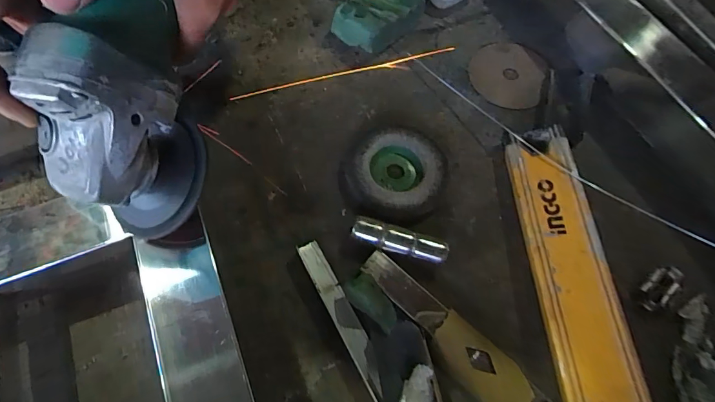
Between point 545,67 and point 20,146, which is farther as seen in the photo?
point 545,67

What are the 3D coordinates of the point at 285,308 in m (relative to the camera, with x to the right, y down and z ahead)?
(-0.060, 0.087, 0.336)

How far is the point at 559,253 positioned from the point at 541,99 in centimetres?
16.7

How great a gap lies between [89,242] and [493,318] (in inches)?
12.20

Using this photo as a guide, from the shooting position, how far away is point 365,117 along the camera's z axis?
0.42 meters

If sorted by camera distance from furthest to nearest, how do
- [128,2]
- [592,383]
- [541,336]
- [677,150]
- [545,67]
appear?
[545,67]
[677,150]
[541,336]
[592,383]
[128,2]

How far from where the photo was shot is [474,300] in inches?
13.88

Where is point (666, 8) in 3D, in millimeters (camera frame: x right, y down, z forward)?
(287, -182, 418)

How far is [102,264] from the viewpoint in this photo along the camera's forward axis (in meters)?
0.33

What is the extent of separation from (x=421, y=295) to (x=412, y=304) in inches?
0.44

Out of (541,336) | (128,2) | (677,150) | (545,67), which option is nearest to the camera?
(128,2)

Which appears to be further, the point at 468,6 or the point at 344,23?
the point at 468,6

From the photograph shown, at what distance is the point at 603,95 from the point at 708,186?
0.379ft

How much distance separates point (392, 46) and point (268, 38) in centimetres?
13.6

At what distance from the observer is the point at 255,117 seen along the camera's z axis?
0.40 meters

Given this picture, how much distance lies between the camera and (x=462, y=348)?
32.3cm

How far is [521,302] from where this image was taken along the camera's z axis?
0.35 meters

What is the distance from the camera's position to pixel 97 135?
0.20 metres

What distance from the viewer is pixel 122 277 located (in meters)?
0.33

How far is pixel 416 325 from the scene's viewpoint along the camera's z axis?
1.076 ft

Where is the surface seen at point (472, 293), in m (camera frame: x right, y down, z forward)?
(0.091, 0.075, 0.355)

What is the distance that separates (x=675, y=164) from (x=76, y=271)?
52.3cm

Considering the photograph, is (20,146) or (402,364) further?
(20,146)
